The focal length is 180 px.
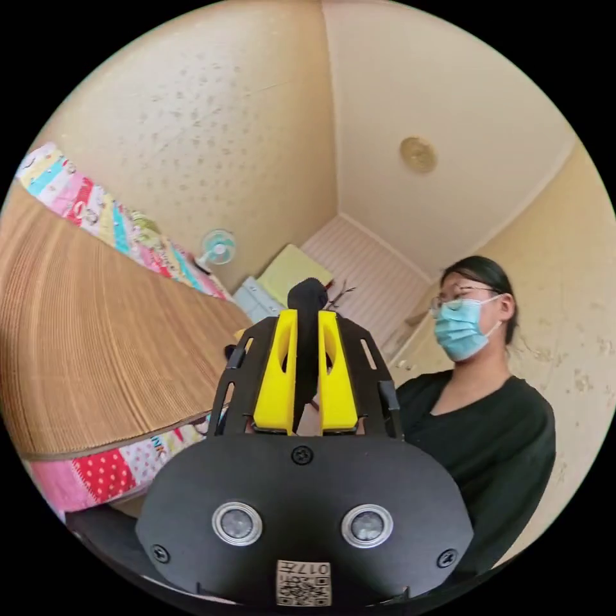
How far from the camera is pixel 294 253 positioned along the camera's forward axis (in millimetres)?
3962

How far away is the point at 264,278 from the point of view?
394.0 cm

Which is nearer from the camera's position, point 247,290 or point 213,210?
point 213,210

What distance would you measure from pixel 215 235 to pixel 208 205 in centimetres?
48.9

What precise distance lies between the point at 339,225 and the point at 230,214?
289.1 centimetres

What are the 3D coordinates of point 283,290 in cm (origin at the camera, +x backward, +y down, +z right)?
(-381.1, -52.7, -60.3)

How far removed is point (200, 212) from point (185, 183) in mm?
514

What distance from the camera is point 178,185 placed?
150.5 cm

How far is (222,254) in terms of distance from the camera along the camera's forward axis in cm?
237.6

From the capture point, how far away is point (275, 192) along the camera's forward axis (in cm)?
277.4

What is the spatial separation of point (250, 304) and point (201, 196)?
92.71 inches

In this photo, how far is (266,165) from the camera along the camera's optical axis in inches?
87.93

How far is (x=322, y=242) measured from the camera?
14.181ft

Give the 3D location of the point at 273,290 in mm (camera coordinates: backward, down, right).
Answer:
(-3895, -528, -859)

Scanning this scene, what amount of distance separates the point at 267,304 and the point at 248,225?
5.358 feet

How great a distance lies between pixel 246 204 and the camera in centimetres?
253.7

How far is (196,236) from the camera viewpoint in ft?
7.348

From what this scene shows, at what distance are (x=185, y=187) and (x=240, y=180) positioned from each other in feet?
2.851

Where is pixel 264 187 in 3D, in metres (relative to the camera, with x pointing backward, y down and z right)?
(-2.542, -2.150, -0.799)
